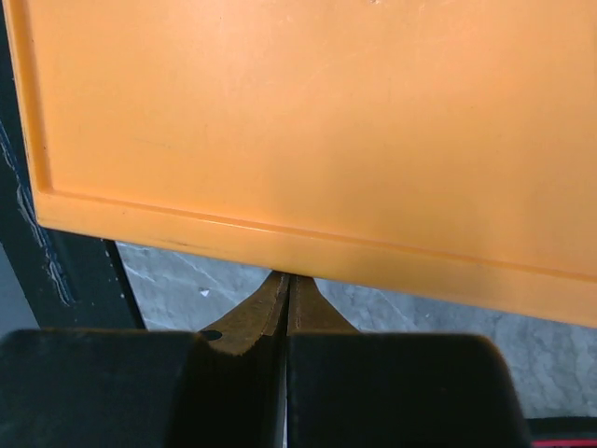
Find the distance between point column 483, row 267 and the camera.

about 11 cm

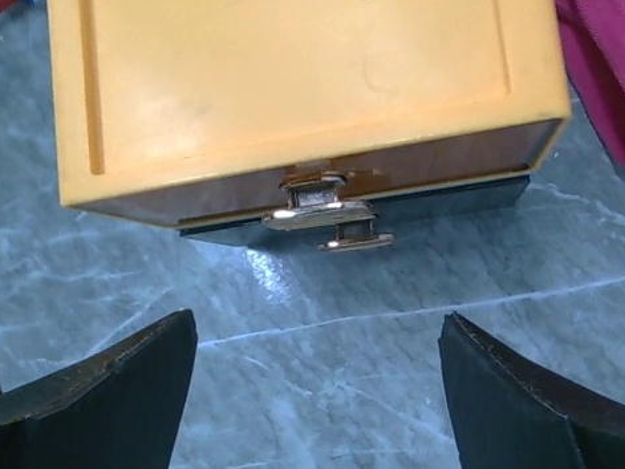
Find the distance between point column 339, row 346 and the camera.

about 30 cm

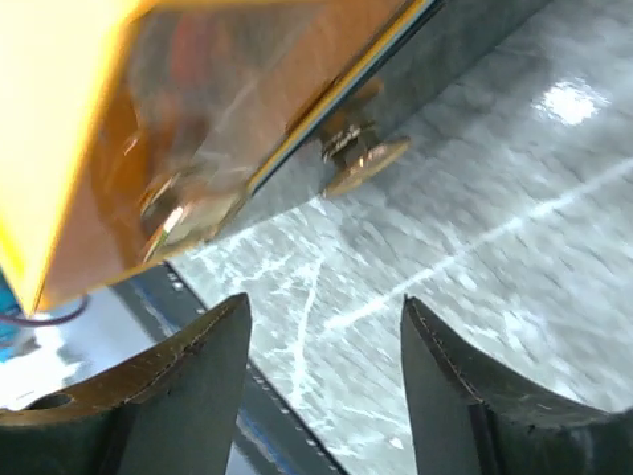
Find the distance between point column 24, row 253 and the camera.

about 16 cm

